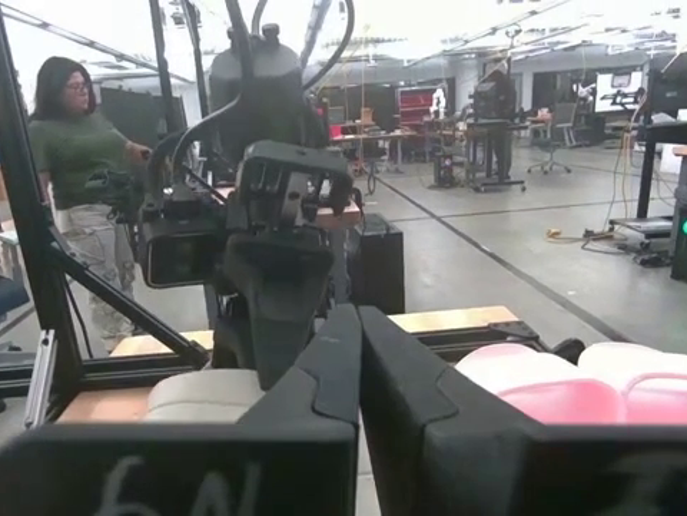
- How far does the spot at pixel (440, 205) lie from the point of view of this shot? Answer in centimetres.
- About 530.3 centimetres.
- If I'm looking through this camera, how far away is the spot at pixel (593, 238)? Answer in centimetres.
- 389.0 centimetres or so.
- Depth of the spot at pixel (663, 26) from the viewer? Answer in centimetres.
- Around 451.8 centimetres.
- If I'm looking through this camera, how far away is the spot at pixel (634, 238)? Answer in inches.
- Maybe 144.4 inches.
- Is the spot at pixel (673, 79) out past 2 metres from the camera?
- Yes
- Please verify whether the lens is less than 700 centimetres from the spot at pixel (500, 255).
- Yes
